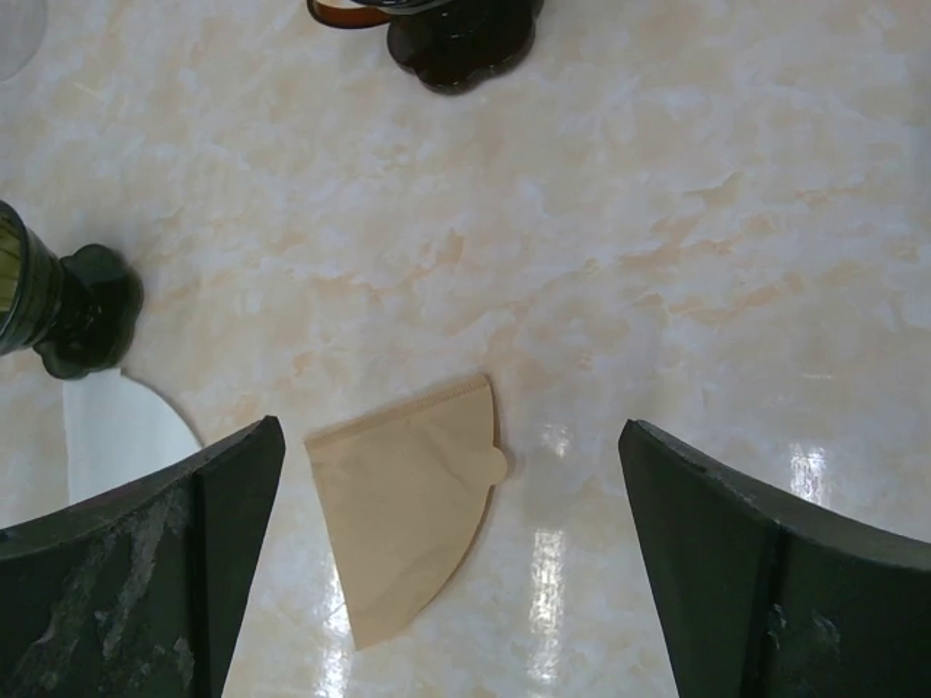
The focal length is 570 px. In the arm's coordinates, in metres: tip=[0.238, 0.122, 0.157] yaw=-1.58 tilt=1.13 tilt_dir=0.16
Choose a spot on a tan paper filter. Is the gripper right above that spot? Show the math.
Tan paper filter: at (405, 476)
Spot straight below the gripper: (555, 456)
Offset right in the image ≈ -0.081 m
Offset up in the image ≈ -0.010 m
Image right, in the arm's axes = (cos(yaw), sin(yaw)) = (cos(-1.58), sin(-1.58)) = (-0.009, -1.000)
Image up, in the arm's axes = (-sin(yaw), cos(yaw)) = (1.000, -0.009)
Move = offset right × image right + offset up × image up = -0.081 × (-0.009, -1.000) + (-0.010) × (1.000, -0.009) = (-0.009, 0.081) m
New position = tip + move = (0.238, 0.122) + (-0.009, 0.081) = (0.229, 0.203) m
Distance to move = √((-0.009)² + 0.081²) = 0.081 m
Lined up (within 0.02 m)? 0.081 ≥ 0.02, so no
